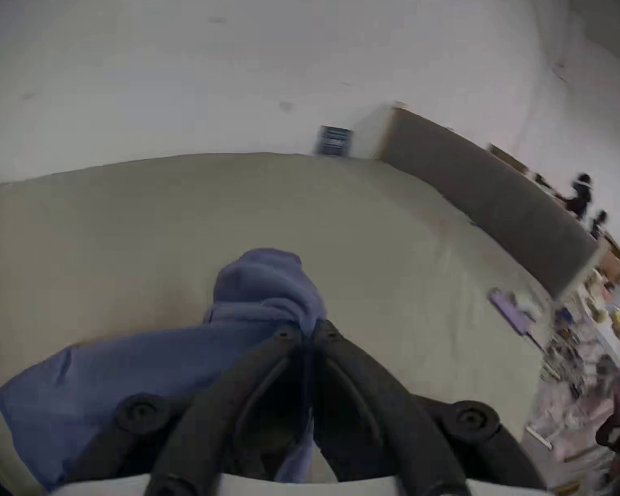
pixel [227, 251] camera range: 402 mm
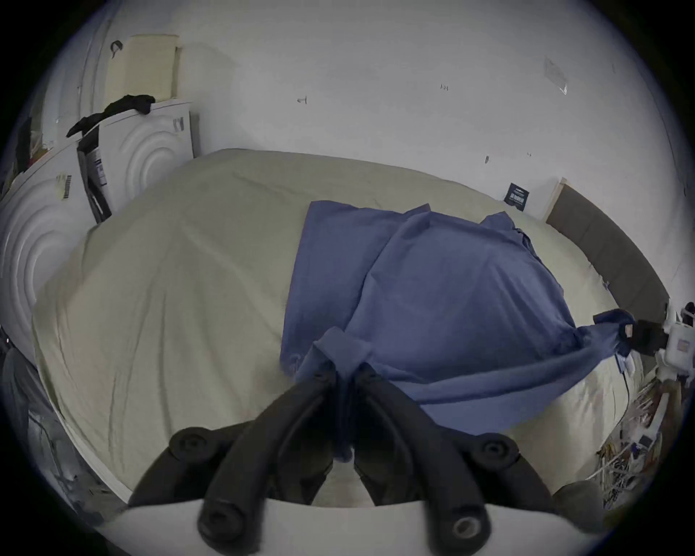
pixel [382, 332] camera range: 214 mm
